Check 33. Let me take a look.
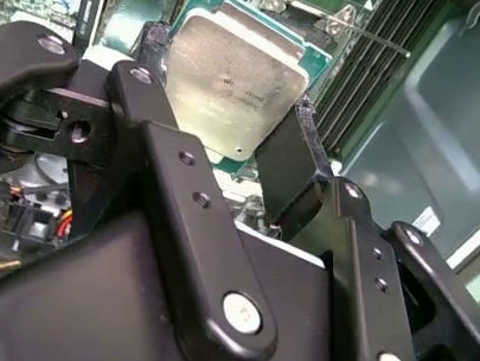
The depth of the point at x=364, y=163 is 370 mm.
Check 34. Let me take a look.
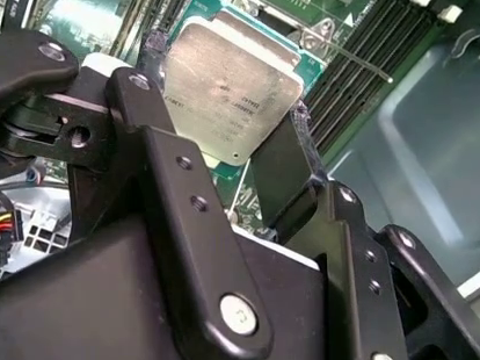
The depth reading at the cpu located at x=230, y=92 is 145 mm.
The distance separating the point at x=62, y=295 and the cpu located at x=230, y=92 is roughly 97 mm.
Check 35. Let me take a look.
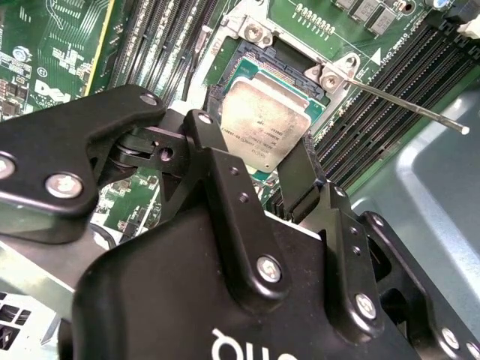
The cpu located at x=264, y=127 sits 147 mm from the camera.
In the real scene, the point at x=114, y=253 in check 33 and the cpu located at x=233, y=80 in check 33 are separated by 85 mm, point to point.
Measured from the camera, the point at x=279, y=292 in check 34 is 88 mm away.
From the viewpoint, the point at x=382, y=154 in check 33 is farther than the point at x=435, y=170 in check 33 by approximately 57 mm.
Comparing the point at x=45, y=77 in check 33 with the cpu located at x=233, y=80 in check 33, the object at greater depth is the cpu located at x=233, y=80 in check 33.
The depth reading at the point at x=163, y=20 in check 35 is 140 mm.
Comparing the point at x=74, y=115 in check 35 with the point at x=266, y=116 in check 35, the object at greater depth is the point at x=266, y=116 in check 35.
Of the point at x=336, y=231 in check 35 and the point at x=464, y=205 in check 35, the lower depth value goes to the point at x=336, y=231 in check 35.
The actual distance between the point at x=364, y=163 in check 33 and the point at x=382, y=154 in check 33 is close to 21 mm.
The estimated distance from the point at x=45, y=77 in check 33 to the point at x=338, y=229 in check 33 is 72 mm.
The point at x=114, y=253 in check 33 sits 72 mm from the camera.
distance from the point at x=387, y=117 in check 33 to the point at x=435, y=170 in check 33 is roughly 76 mm
